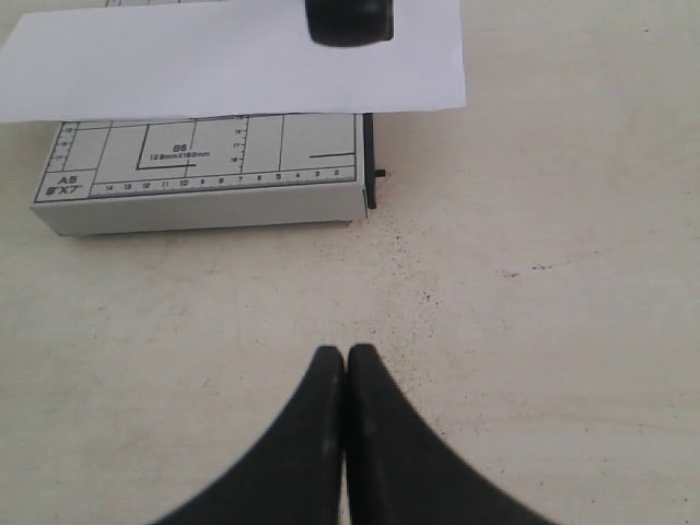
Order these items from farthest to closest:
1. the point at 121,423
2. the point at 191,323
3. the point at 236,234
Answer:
the point at 236,234, the point at 191,323, the point at 121,423

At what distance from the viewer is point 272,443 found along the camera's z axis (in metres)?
0.08

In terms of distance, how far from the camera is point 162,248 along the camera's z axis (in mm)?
310

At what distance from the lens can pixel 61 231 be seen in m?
0.31

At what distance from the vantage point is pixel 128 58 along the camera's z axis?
344mm

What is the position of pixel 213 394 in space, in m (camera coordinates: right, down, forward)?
(-0.064, 0.075, 0.260)

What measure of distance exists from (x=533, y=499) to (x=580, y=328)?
79 millimetres

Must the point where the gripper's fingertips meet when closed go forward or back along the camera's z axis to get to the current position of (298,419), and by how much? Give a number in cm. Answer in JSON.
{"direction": "back", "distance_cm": 3.5}

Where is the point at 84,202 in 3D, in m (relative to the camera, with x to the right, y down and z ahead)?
(-0.139, -0.019, 0.288)

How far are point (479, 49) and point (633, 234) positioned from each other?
16.2 cm

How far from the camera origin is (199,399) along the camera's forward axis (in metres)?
0.26

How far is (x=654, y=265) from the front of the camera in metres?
0.27

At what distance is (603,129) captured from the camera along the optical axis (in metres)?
0.31

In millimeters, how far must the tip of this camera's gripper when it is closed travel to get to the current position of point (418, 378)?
139

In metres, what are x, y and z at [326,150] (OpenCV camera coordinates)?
(-0.011, -0.047, 0.283)

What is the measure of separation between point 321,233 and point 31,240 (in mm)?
176

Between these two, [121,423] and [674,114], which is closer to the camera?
[121,423]

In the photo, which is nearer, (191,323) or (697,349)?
(697,349)

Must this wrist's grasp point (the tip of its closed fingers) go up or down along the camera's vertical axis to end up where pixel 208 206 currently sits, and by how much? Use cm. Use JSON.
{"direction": "up", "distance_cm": 4.9}

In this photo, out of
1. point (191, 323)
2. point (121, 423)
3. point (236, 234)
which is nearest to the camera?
point (121, 423)

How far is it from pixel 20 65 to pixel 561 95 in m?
0.35

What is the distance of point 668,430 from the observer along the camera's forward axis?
0.23m

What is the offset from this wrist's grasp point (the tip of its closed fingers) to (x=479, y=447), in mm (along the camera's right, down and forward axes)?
(57, 57, 112)

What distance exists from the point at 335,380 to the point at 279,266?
0.652 ft

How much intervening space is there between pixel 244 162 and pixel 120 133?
0.266ft

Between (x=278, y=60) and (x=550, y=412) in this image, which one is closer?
(x=550, y=412)

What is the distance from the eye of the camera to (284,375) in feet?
0.85
